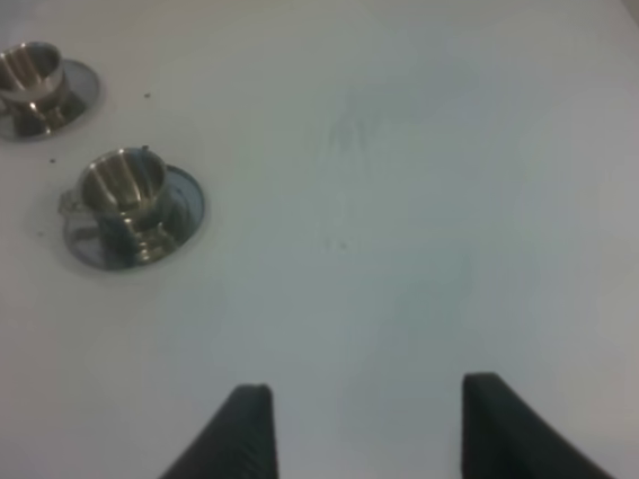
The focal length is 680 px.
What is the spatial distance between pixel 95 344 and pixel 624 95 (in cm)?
43.0

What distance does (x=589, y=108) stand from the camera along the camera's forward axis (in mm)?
524

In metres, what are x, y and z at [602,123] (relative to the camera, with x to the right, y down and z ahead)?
(0.214, -0.088, 0.513)

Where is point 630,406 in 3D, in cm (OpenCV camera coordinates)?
(17.1, 9.2, 37.4)

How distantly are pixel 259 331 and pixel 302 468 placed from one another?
0.089m

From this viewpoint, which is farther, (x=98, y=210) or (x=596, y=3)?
(x=596, y=3)

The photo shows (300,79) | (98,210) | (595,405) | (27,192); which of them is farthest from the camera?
(300,79)

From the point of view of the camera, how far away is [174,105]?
567 mm

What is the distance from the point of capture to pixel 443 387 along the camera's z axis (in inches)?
15.33

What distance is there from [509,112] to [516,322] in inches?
7.59

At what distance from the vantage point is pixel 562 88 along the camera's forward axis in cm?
54.2

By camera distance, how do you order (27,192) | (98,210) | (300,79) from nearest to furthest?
1. (98,210)
2. (27,192)
3. (300,79)

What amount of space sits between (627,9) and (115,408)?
537 millimetres

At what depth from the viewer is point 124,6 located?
660 millimetres

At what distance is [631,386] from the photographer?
38.1 centimetres

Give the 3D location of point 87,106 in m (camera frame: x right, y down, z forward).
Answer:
(-0.192, -0.110, 0.571)

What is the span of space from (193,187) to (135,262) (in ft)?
0.243

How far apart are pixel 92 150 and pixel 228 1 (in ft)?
0.689

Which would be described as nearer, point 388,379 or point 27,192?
point 388,379

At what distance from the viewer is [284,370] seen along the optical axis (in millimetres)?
404

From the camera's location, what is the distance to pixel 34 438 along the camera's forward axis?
15.27 inches

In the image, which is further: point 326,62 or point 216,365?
point 326,62

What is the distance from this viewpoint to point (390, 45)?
1.949 feet
